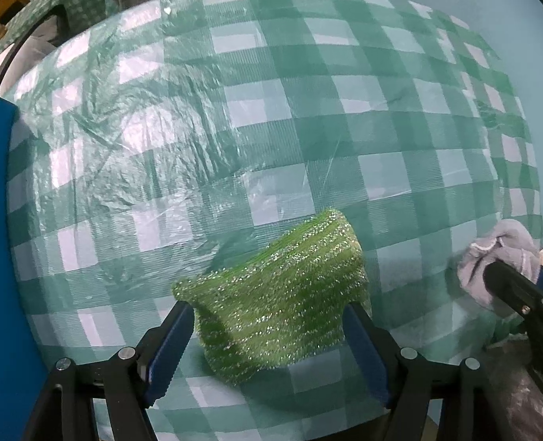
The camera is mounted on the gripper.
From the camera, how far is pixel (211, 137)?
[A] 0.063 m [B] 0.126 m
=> B
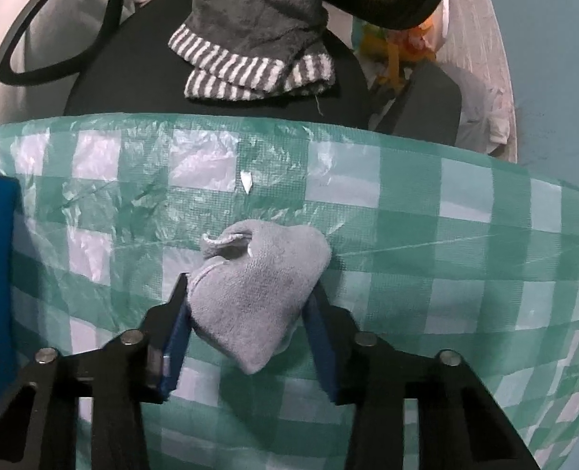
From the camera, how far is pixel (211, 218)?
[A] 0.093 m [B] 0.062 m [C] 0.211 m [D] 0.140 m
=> D
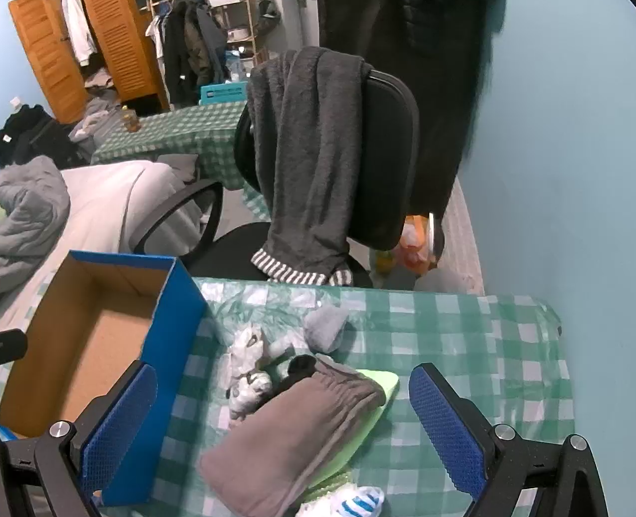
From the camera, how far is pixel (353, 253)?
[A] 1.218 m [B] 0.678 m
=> A
